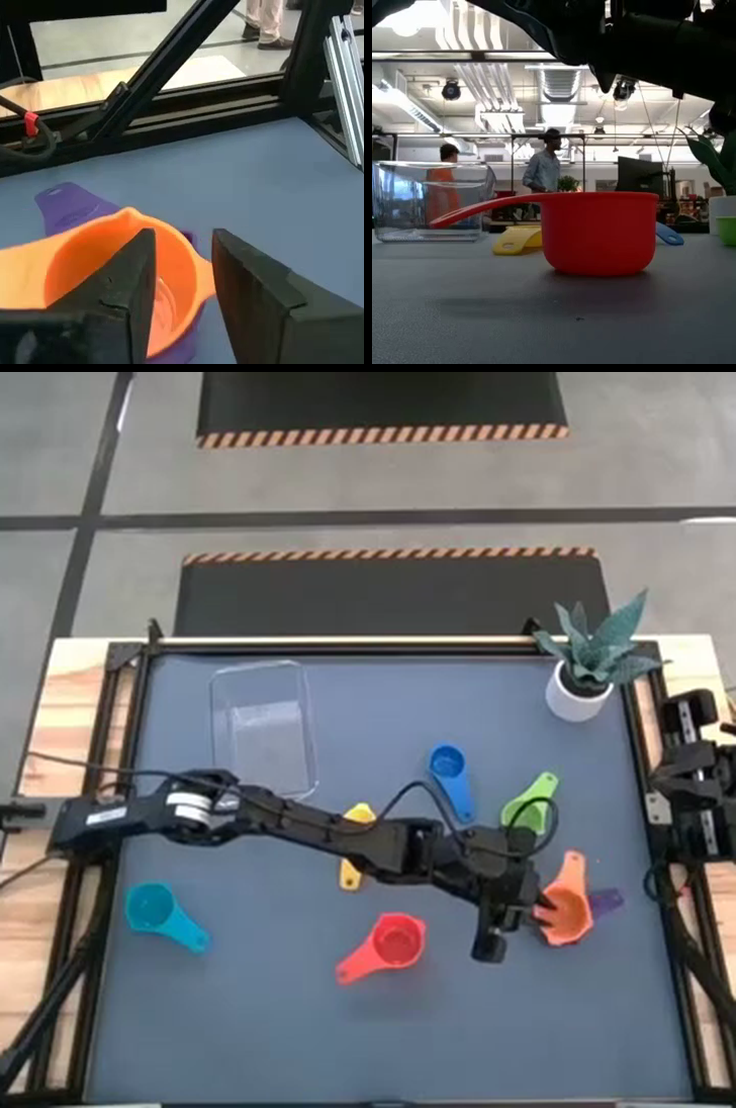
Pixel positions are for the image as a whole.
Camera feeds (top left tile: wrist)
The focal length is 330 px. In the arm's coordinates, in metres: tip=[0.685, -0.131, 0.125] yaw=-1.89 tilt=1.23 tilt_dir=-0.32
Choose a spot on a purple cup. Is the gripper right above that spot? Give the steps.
Purple cup: pixel (72, 203)
Going straight down, the gripper lands at: (178, 326)
Offset right in the image ≈ -0.078 m
Offset up in the image ≈ 0.126 m
Image right, in the arm's axes = (cos(yaw), sin(yaw)) = (cos(-1.89), sin(-1.89)) = (-0.314, -0.949)
Image up, in the arm's axes = (-sin(yaw), cos(yaw)) = (0.949, -0.314)
Move = offset right × image right + offset up × image up = -0.078 × (-0.314, -0.949) + 0.126 × (0.949, -0.314) = (0.144, 0.034) m
Target = tip + move = (0.685, -0.131) + (0.144, 0.034) = (0.829, -0.097) m
Distance to move = √(0.144² + 0.034²) = 0.148 m
Lined up (within 0.02 m)? 0.148 ≥ 0.02, so no
